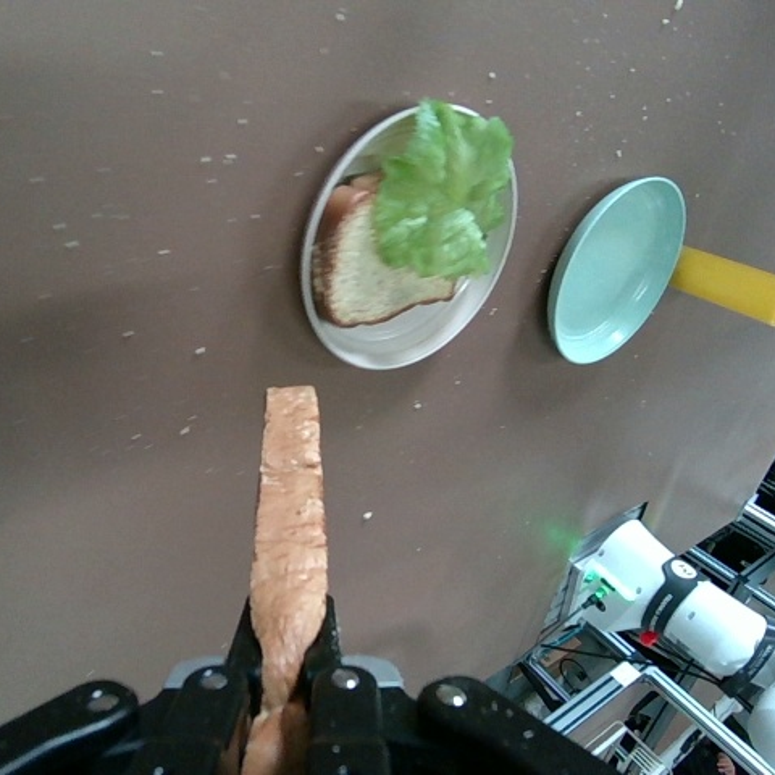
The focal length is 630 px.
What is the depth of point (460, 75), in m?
0.44
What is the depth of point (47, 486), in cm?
41.1
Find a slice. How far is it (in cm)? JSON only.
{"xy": [359, 291], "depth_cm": 44.6}
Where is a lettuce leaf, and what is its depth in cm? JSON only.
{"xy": [438, 209], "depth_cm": 43.3}
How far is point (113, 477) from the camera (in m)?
0.44
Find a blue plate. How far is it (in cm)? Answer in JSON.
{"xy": [617, 265], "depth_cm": 67.0}
